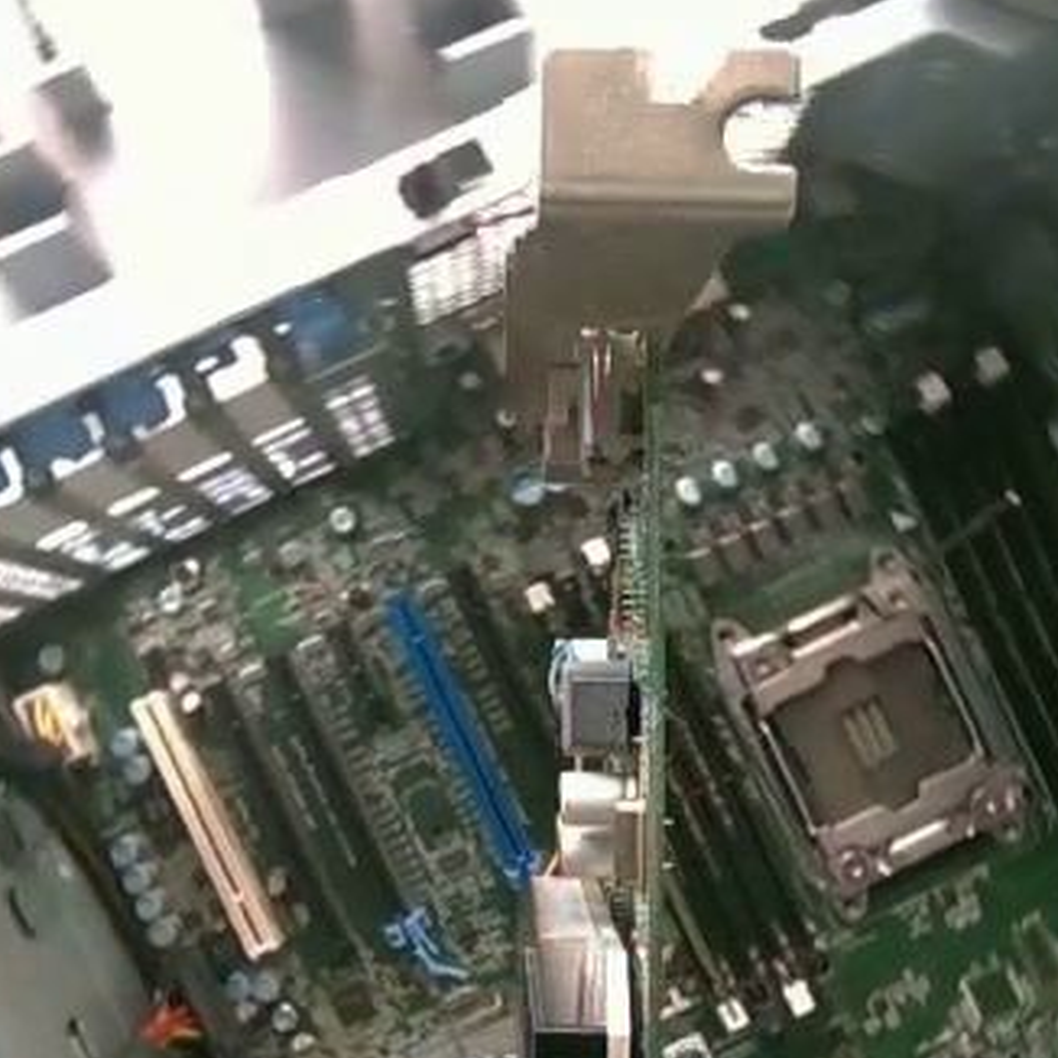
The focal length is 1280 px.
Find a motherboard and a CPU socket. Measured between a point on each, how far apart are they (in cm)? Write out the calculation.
Motherboard: at (965, 920), depth ≈ 40.2 cm
CPU socket: at (858, 718), depth ≈ 39.9 cm
Gap in the image plane ≈ 7.2 cm
Depth gap = 40.2 - 39.9 = 0.3 cm
Straight-line distance = √(gap in the image plane² + depth gap²) = √(7.2² + 0.3²) = 7.2 cm
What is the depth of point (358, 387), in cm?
31.2
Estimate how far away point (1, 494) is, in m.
0.28
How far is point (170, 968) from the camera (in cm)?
38.9
